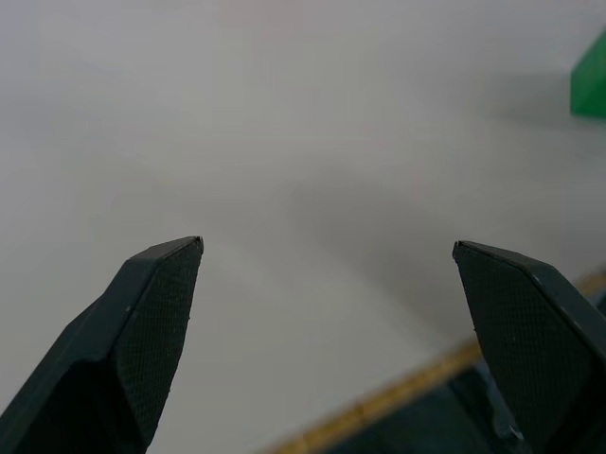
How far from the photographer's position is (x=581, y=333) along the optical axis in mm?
59

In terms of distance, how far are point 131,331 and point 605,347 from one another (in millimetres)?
75

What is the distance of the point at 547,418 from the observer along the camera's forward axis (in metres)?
0.06

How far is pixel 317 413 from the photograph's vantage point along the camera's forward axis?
13.0cm

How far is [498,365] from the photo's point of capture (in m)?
0.08

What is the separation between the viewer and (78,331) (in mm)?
60

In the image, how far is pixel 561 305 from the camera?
0.06m

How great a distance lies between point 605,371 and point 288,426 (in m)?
0.10

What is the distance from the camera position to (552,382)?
0.209ft

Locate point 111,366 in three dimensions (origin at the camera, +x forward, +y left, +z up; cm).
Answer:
(5.7, 2.9, -2.1)

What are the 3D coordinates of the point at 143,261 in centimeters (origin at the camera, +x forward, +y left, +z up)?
(7.5, 3.2, -0.7)

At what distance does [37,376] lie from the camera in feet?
0.18

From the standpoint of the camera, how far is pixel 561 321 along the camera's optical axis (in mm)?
63

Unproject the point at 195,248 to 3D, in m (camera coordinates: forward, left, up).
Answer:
(0.098, 0.028, -0.005)

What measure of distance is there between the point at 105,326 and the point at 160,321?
1.3 centimetres

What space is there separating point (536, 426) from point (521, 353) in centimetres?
1.3
